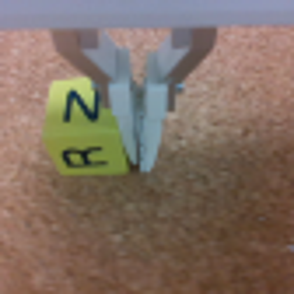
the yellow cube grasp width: 3.0 cm
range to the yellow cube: 15.7 cm
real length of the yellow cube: 4.5 cm
